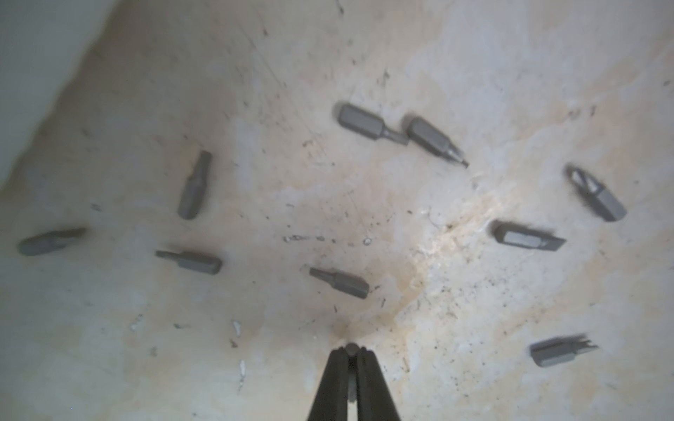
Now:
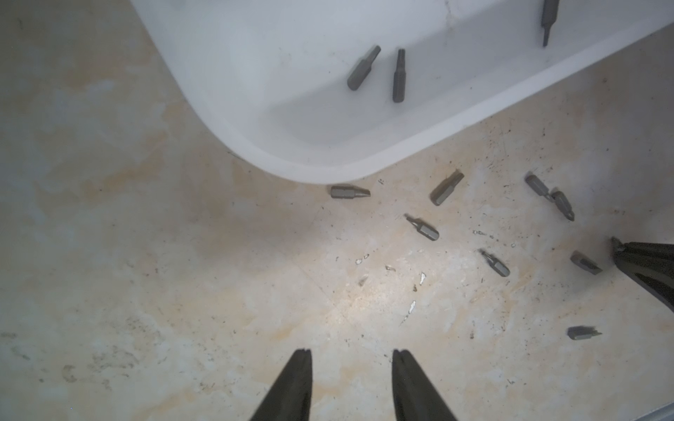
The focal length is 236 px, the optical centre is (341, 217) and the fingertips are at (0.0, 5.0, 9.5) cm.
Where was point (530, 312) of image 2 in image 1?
[444, 336]
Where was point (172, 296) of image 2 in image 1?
out of view
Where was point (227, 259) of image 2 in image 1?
out of view
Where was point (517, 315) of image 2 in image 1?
[422, 346]
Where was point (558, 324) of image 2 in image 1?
[507, 344]
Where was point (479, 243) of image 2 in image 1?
[303, 254]
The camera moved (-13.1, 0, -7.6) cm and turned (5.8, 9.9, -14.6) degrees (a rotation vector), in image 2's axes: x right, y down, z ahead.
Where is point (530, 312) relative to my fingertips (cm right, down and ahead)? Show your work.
Same point in image 1: (444, 336)
Lens distortion: small
Corrected for the turn = (444, 336) rotated by (-5.8, -9.9, 14.6) degrees = (368, 379)
Parallax in x = 368 - 530 = -162 px
Pixels from centre = 368 - 341 = 27 px
Depth = (focal length * move right - pixels from centre * move ahead) / parallax = (236 * (-13.1) - 27 * (-7.6)) / (-162) = (-3091.6 - (-205.2)) / (-162) = -2886.4 / (-162) = 17.8 cm
Right of the camera ≈ 14.2 cm
Down from the camera ≈ 6.7 cm
From the fingertips = (right, down, depth) - fingertips = (14.2, 6.7, 17.8) - (0.0, 5.0, 9.5) = (14.2, 1.7, 8.3) cm
Would the fingertips close on that exact spot? no
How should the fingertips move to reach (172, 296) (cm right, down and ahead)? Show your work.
Same point in image 1: out of view, so can't triangulate
Depth by eye ≈ 15.1 cm
Right of the camera ≈ -10.9 cm
Down from the camera ≈ 4.7 cm
From the fingertips = (right, down, depth) - fingertips = (-10.9, 4.7, 15.1) - (0.0, 5.0, 9.5) = (-10.9, -0.3, 5.6) cm
Would the fingertips close on that exact spot? no
